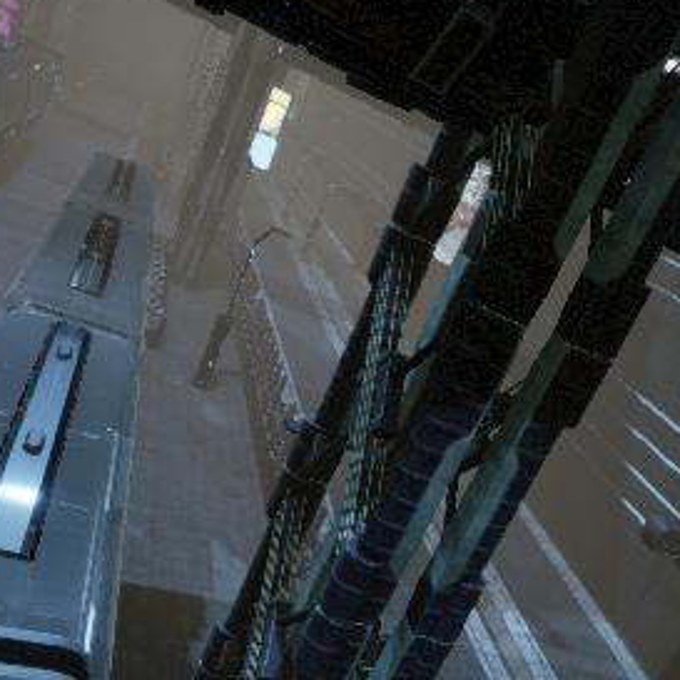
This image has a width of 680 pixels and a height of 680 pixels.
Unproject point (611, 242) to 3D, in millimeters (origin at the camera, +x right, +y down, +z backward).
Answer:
(2131, -734, -6137)

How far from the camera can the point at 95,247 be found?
55.9 ft

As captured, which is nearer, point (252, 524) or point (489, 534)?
point (489, 534)

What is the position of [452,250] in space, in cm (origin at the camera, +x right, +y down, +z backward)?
(625, -458, -4350)

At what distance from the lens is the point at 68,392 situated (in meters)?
10.8

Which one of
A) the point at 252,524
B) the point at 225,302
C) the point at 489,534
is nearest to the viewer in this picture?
the point at 489,534

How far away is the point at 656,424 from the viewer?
23301mm

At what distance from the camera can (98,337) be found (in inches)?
563

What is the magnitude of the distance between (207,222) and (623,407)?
63.0 feet

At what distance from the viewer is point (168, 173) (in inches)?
2239

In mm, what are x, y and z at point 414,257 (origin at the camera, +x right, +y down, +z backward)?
(833, -814, -8537)

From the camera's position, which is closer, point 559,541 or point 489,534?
point 489,534

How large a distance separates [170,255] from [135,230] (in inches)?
646

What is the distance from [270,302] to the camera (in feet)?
132

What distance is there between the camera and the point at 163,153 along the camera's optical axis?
6579 centimetres

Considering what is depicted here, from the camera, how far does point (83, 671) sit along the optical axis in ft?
23.6

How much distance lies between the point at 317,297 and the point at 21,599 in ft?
118

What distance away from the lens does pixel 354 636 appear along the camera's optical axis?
271 inches

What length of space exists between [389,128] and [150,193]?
3627 cm

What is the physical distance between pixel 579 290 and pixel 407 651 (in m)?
3.60

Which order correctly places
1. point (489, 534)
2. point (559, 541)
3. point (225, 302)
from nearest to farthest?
point (489, 534) < point (559, 541) < point (225, 302)

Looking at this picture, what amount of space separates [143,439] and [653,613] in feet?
48.9
